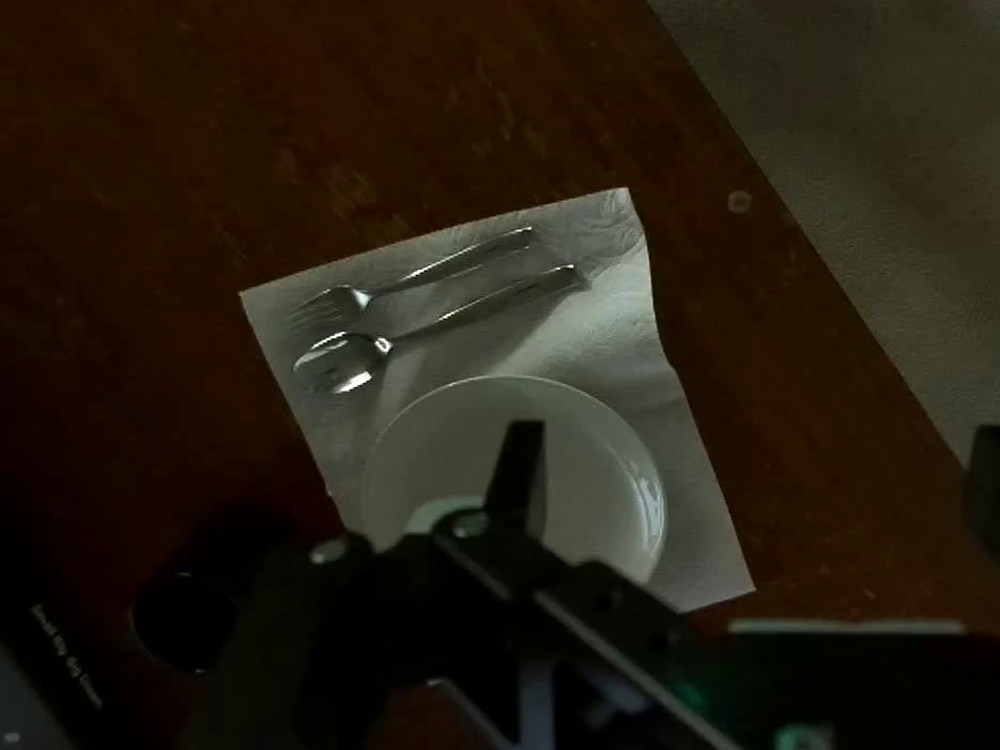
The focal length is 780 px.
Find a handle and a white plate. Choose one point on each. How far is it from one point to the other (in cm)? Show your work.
Handle: at (506, 243), depth ≈ 52.2 cm
White plate: at (434, 452), depth ≈ 56.9 cm
Offset in the image plane ≈ 15.5 cm
Depth offset = 56.9 - 52.2 = 4.7 cm
Straight-line distance = √(offset in the image plane² + depth offset²) = √(15.5² + 4.7²) = 16.2 cm
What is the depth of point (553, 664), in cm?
9.3
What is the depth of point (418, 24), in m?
0.478
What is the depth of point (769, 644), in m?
0.092
